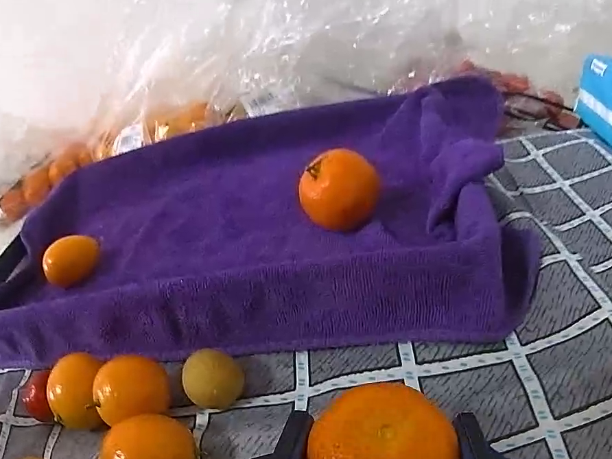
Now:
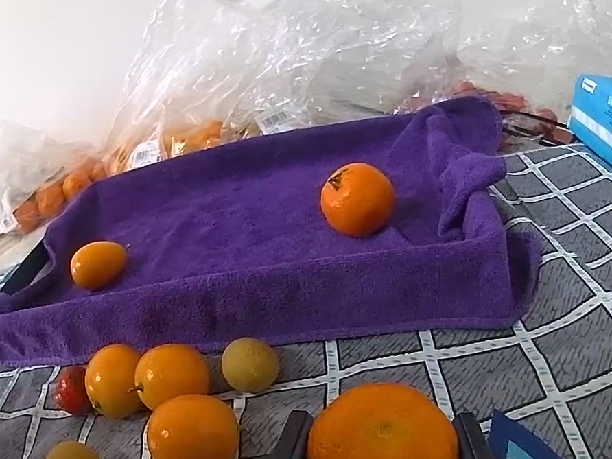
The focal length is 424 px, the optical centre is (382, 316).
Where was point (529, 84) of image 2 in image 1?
[533, 63]
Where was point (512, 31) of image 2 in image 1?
[516, 9]
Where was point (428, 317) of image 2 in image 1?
[410, 327]
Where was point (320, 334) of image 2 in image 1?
[290, 344]
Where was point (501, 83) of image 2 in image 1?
[504, 62]
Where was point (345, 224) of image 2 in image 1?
[324, 217]
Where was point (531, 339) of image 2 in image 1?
[525, 355]
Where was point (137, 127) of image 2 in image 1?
[122, 111]
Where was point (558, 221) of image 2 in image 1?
[561, 215]
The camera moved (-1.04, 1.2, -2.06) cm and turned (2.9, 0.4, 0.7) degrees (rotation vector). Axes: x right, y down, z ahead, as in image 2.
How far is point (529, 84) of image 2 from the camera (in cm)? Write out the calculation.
Match in image 1: (533, 63)
Lens distortion: too large to triangulate
Depth ≈ 36.7 cm
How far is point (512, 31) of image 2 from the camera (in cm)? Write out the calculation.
Match in image 1: (516, 9)
Lens distortion: too large to triangulate
Depth ≈ 36.0 cm
